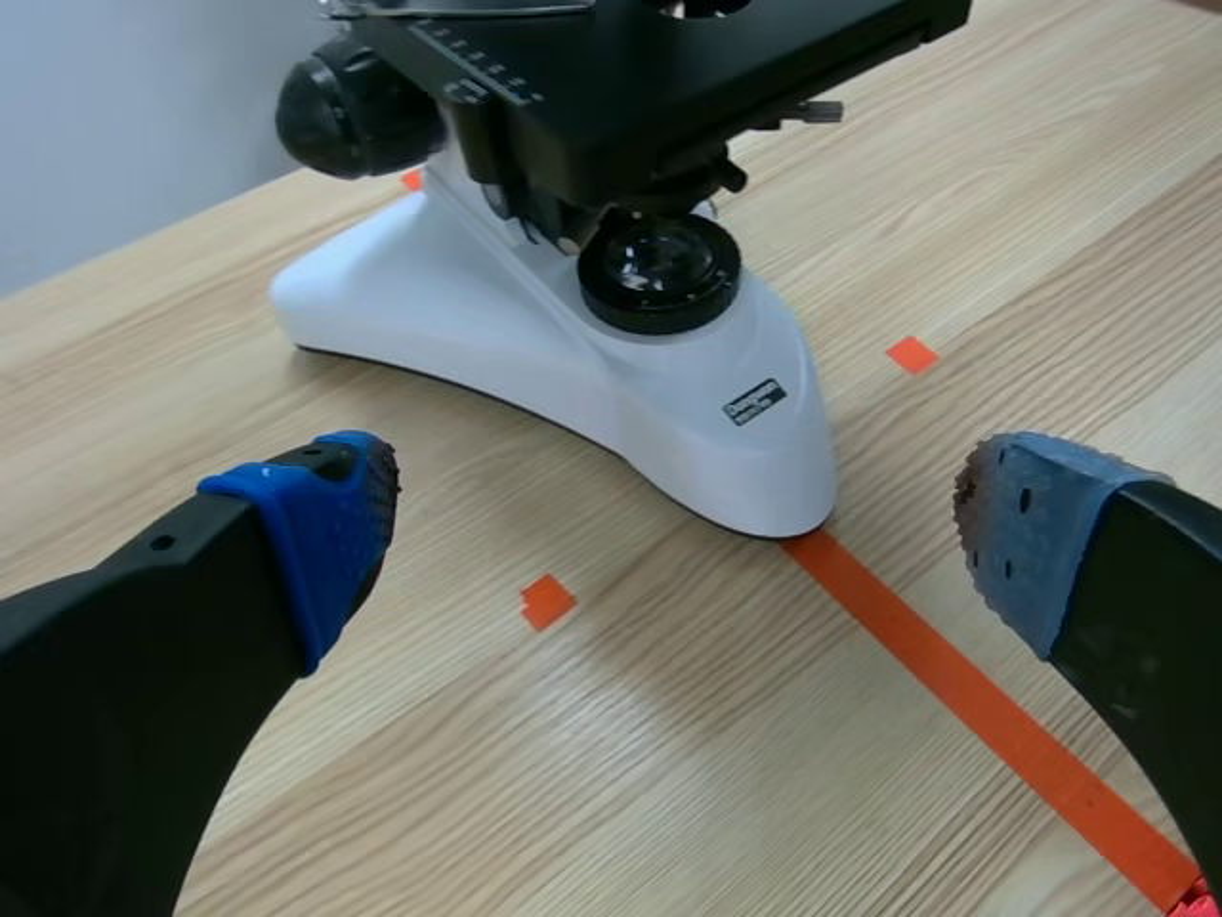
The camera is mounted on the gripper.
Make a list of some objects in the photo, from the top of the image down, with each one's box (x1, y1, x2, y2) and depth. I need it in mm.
1. white and black microscope: [273, 0, 970, 539], 318 mm
2. orange tape square: [886, 336, 939, 374], 368 mm
3. orange tape strip: [787, 531, 1199, 913], 234 mm
4. orange tape square: [521, 575, 577, 630], 306 mm

